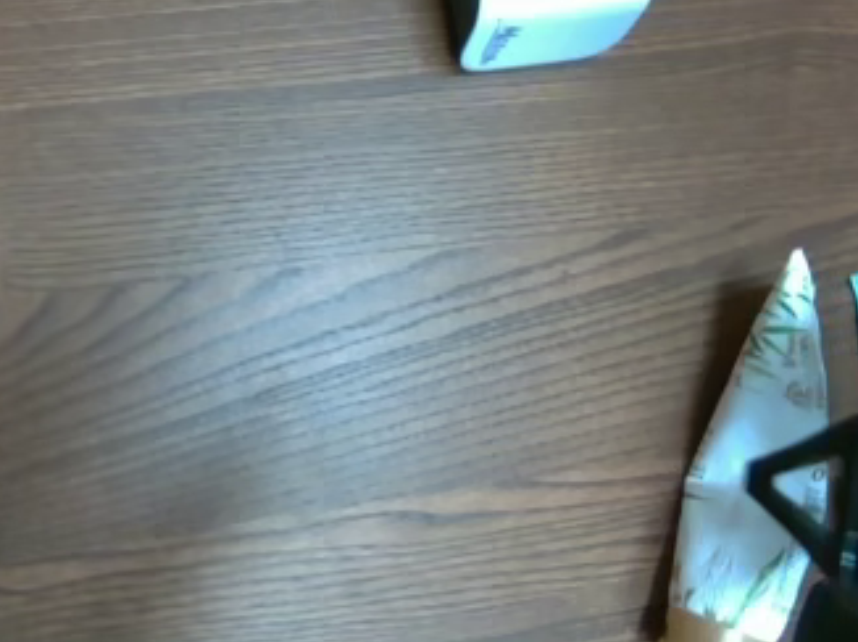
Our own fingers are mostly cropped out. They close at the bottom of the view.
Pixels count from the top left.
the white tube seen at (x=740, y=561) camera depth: 40.9 cm
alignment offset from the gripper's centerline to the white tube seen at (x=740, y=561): right 19.9 cm, down 21.0 cm
